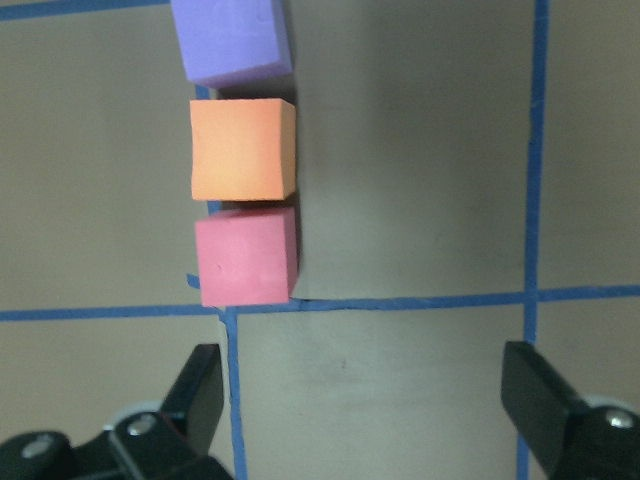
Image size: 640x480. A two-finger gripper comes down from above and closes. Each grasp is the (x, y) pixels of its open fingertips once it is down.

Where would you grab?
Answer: [[187, 132], [308, 168]]

